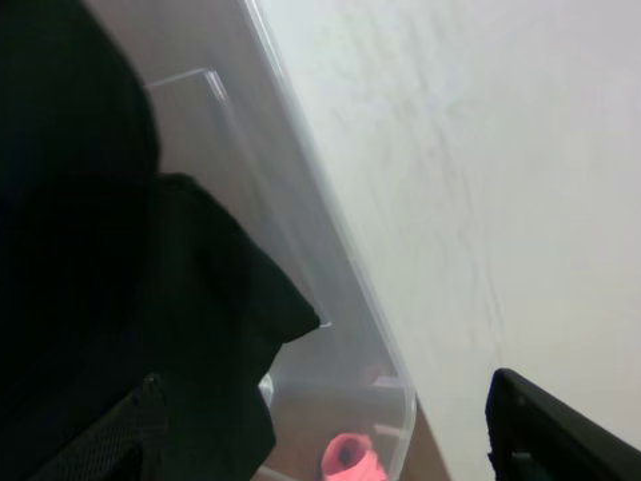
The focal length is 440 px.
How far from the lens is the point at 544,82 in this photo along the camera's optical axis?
1.223 feet

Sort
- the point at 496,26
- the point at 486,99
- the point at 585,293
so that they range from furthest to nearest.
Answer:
the point at 585,293 > the point at 486,99 > the point at 496,26

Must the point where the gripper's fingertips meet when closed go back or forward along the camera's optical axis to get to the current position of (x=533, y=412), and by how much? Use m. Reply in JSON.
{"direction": "back", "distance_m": 0.024}

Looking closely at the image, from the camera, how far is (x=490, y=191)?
451 millimetres

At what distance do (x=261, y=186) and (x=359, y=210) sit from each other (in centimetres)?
28.0

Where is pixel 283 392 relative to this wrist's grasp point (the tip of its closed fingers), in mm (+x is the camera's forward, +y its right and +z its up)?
(290, -31, -101)

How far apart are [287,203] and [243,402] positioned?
134 millimetres

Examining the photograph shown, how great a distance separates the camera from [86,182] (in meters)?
0.212

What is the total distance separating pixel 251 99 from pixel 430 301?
1.121 feet

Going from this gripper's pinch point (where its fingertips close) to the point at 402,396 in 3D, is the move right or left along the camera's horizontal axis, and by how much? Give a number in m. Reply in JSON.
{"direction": "right", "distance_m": 0.066}

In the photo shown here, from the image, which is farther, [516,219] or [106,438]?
[516,219]

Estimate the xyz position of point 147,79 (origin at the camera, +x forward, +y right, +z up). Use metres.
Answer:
(0.253, -0.102, 0.095)

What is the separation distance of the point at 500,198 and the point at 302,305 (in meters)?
0.265

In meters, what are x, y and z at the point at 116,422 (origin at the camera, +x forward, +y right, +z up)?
(0.075, -0.036, -0.032)

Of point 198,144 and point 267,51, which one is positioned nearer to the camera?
point 198,144

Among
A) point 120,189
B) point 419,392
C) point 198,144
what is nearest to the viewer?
point 120,189

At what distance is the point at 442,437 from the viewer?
0.750 meters

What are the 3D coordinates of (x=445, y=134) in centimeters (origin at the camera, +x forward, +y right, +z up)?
(43.4, 12.5, 10.6)

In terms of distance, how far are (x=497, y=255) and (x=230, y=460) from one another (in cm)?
36.1

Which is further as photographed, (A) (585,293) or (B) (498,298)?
(B) (498,298)

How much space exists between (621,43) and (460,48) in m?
0.121

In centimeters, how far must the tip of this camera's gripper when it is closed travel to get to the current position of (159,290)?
16.9

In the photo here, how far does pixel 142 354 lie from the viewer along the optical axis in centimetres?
22.8

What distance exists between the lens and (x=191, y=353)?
25.5 centimetres

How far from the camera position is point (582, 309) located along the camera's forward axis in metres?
0.491

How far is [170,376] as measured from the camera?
0.242 m

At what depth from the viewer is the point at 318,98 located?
1.538 feet
